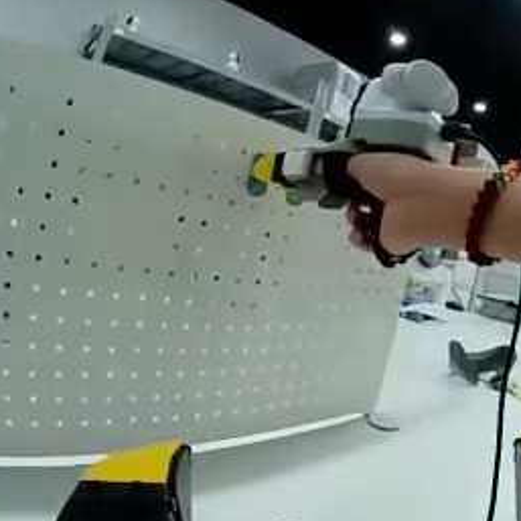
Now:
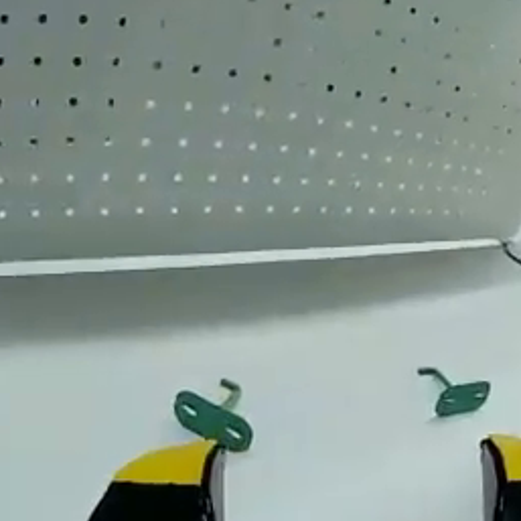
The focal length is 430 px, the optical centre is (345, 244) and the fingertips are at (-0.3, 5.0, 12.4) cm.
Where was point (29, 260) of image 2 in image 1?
out of view
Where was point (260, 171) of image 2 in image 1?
[145, 368]
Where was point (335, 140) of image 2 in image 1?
[199, 341]
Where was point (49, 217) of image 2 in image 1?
out of view
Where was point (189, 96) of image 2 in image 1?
[88, 314]
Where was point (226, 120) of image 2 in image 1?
[115, 331]
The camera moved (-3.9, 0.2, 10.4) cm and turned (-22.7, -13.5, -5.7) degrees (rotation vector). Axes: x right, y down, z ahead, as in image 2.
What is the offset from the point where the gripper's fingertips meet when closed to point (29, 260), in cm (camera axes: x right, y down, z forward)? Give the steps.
Match in image 1: out of view, so can't triangulate
Depth ≈ 24.7 cm
Right of the camera ≈ -22.6 cm
Down from the camera ≈ 1.1 cm
From the fingertips = (right, down, depth) − fingertips = (-22.6, 1.1, 24.7) − (-0.3, 5.0, 12.4) = (-22.3, -3.9, 12.3) cm
Between the fingers? no
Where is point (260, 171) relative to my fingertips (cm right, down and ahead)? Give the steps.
Match in image 1: (145, 368)
Lens distortion: too large to triangulate
Depth ≈ 31.2 cm
Right of the camera ≈ -6.3 cm
Down from the camera ≈ -5.5 cm
From the fingertips = (right, down, depth) − fingertips = (-6.3, -5.5, 31.2) − (-0.3, 5.0, 12.4) = (-6.0, -10.5, 18.8) cm
Between the fingers? no
